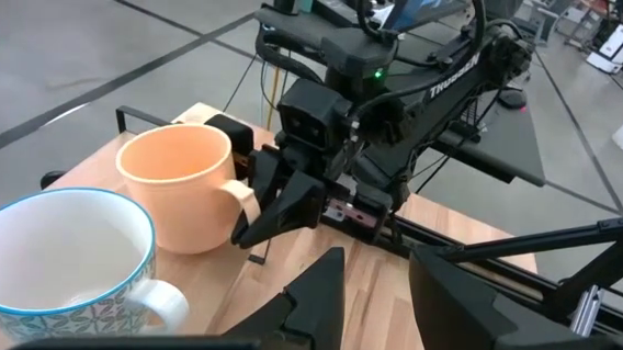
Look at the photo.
If the white patterned mug @ 78,289 were turned to face away from the orange mug @ 176,160, which way would it face in the image, left or right?
A: right B: left
=> B
Suppose a tracker confused the two and placed the orange mug @ 176,160 at the white patterned mug @ 78,289's location. In the image, is its error toward the left or right?
A: left B: right
=> A
In a top-to-bottom list of what's in the photo, would the white patterned mug @ 78,289 be placed after the orange mug @ 176,160?
A: no B: yes
=> B
If y grows downward from the top of the photo, does the white patterned mug @ 78,289 have a smaller y than the orange mug @ 176,160?
A: no B: yes
=> A
